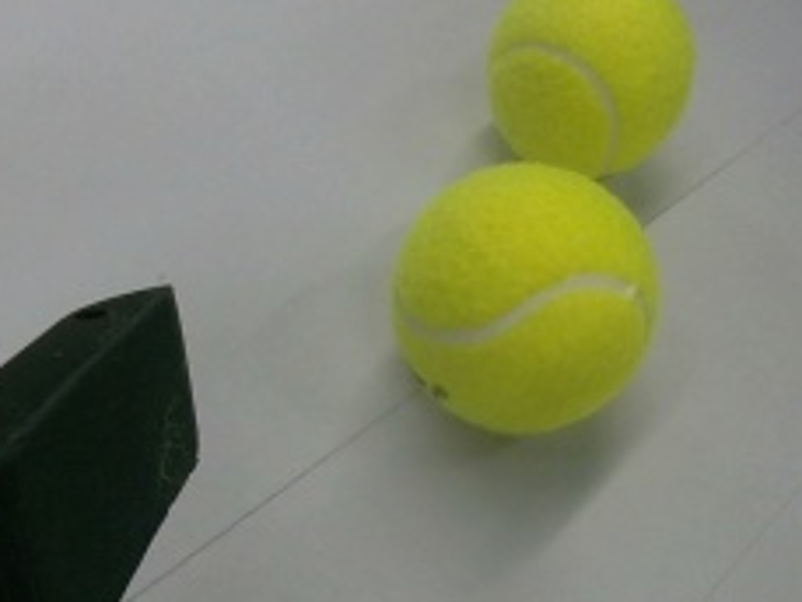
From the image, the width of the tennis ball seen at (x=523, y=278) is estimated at 2.4 inches.
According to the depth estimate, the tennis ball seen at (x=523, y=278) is 6.3 inches from the camera.
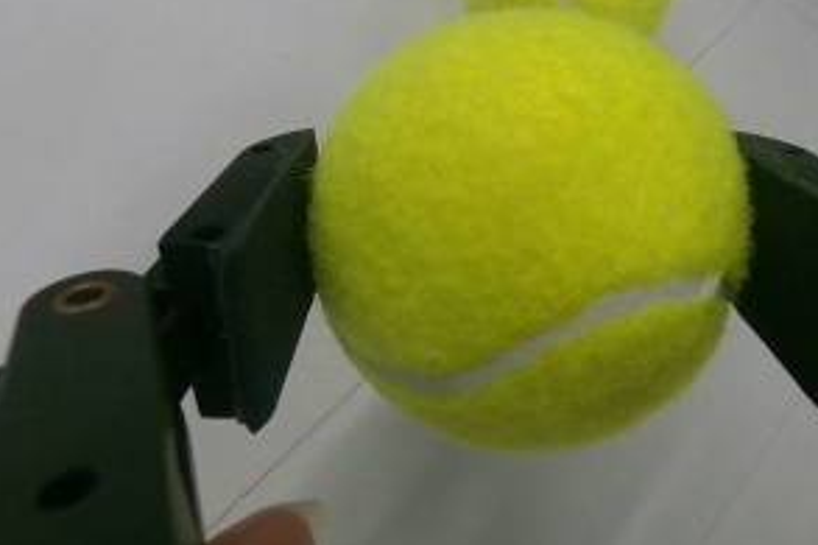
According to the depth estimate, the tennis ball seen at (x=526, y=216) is 3.0 inches from the camera.
